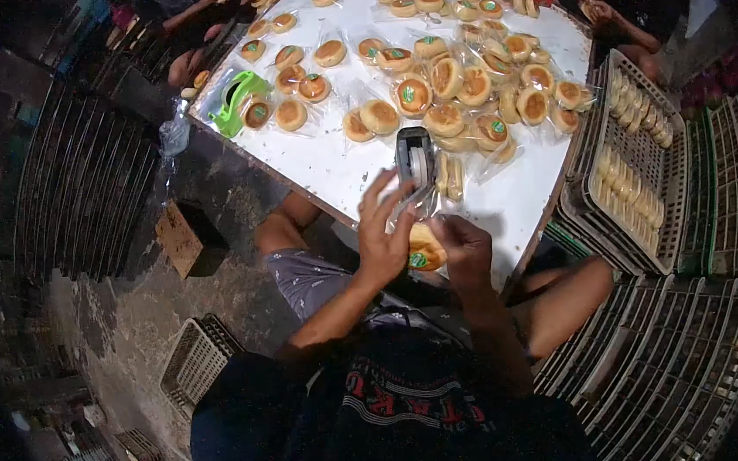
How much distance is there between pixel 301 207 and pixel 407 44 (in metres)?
0.551

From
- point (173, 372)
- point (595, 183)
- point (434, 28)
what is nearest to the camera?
point (595, 183)

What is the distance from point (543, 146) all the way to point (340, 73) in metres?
0.569

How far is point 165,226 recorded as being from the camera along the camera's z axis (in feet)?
2.552

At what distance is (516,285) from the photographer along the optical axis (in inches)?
20.90

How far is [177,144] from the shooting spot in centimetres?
95.8

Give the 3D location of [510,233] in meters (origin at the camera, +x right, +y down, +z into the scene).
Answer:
(0.324, 0.009, 0.554)

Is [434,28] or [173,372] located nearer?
[434,28]

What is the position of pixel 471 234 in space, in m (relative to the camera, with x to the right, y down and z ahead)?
(0.131, 0.006, 0.327)

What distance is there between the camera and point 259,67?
0.682 meters

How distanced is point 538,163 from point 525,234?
0.595ft

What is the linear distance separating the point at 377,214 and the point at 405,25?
65.7cm

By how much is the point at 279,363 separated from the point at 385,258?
2.713 ft

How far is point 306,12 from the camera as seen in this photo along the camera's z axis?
67.0 cm

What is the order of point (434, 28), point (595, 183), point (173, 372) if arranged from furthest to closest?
point (173, 372), point (434, 28), point (595, 183)

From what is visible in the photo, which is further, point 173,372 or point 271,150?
point 173,372

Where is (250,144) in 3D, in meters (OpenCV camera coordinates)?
(-0.335, -0.242, 0.678)

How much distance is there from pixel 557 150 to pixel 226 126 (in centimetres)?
89.2

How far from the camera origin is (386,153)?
0.616 m

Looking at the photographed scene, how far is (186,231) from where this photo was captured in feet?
2.519

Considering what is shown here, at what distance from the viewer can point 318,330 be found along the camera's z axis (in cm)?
37.3

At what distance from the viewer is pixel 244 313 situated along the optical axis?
0.901 meters
